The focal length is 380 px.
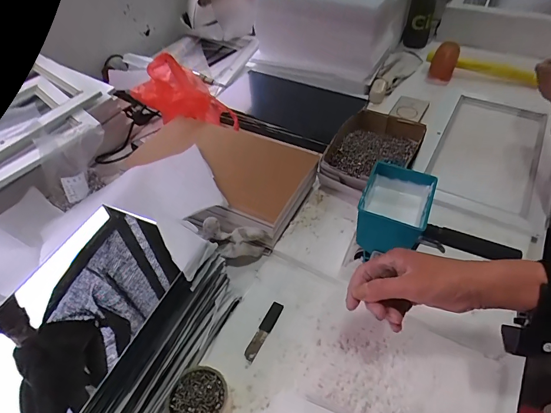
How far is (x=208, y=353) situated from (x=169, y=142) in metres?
0.51

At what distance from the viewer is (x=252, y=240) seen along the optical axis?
0.70 meters

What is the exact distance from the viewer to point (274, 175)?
860 millimetres

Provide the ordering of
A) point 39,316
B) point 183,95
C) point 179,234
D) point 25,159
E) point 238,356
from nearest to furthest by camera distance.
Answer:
point 179,234
point 238,356
point 25,159
point 183,95
point 39,316

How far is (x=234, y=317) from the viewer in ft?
2.03

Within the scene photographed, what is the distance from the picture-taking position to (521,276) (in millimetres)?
380

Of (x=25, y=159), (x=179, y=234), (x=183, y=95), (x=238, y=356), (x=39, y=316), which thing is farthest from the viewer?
(x=39, y=316)

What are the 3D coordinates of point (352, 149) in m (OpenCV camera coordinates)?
(0.170, -0.125, 0.831)

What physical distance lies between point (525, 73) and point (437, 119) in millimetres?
391

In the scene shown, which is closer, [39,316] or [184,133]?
[184,133]

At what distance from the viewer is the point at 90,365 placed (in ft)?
4.52

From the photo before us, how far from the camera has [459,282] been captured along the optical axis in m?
0.39

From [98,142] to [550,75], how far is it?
2.983 feet

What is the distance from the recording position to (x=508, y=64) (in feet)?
3.48

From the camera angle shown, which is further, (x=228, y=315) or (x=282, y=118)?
(x=282, y=118)

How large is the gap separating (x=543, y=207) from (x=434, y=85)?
0.47m

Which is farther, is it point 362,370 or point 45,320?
point 45,320

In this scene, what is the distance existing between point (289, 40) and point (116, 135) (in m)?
0.58

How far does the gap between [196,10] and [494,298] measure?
1265 millimetres

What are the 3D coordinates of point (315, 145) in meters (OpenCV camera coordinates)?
(0.098, -0.151, 0.932)

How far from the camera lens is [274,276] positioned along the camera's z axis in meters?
0.68

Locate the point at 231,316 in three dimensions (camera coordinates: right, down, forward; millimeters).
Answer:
(-73, 183, 623)

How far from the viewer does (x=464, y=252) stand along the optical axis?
1.813 feet
